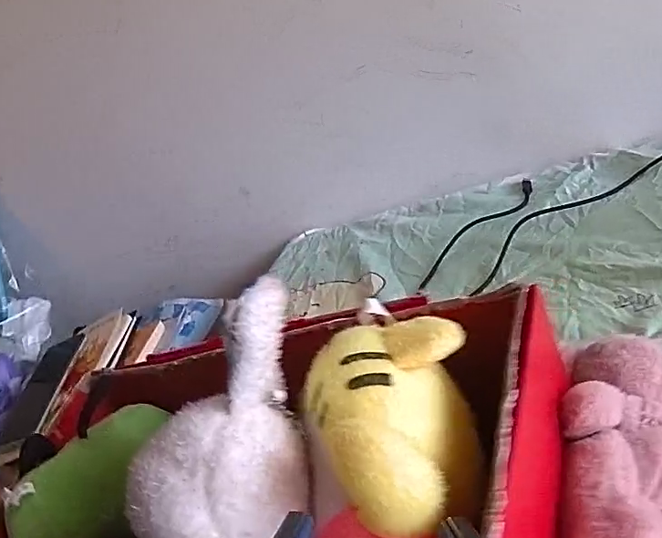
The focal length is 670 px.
Query: Is the separation between pixel column 225, row 150 and the camera under 600mm?
Result: nope
Query: Estimate how far from the lens pixel column 253, row 175 is.
Result: about 808mm
Query: Let me know the depth of pixel column 575, row 278.
Result: about 506mm
Query: how far pixel column 575, row 278 from pixel column 225, row 150
Result: about 455mm
